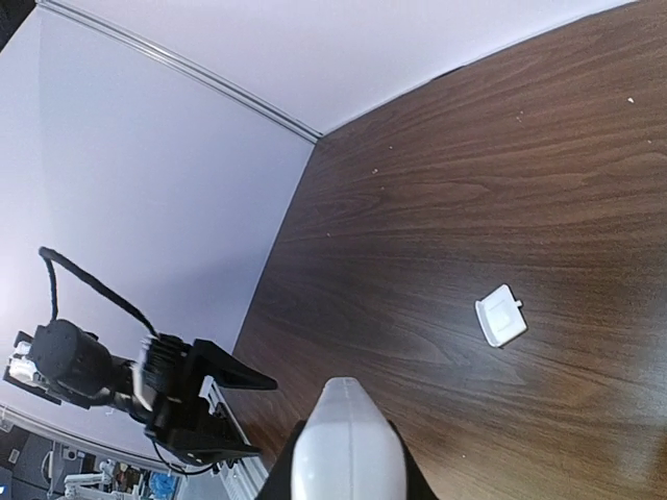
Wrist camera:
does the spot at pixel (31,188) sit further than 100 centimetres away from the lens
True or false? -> False.
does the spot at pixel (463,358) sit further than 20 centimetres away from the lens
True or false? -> True.
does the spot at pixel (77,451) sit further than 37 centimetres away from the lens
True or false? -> True.
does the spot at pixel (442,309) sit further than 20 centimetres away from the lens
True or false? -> True.
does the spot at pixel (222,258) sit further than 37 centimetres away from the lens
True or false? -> True.
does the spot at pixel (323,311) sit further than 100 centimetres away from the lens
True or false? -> False.
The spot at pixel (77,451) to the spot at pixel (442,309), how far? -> 117.2 centimetres.
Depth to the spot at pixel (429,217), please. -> 42.4 centimetres.
